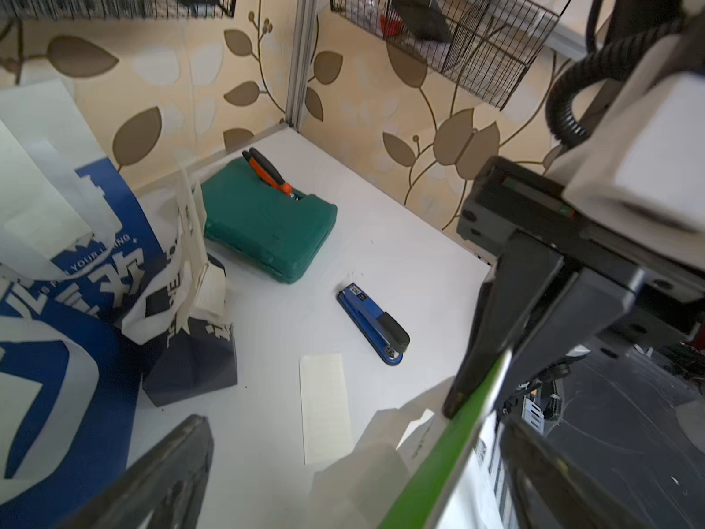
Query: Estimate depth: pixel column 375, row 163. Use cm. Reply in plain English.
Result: The depth of pixel column 375, row 163 is 84.1 centimetres.
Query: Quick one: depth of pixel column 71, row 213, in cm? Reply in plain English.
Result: Pixel column 71, row 213 has a depth from the camera of 33.0 centimetres.
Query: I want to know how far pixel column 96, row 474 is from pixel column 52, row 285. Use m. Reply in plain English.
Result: The 3D distance between pixel column 96, row 474 and pixel column 52, row 285 comes to 0.193 metres.
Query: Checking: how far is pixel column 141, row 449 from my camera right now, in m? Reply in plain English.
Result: Looking through the camera, pixel column 141, row 449 is about 0.357 metres away.
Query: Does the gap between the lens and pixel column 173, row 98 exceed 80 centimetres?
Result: No
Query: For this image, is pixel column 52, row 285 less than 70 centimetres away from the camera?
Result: Yes
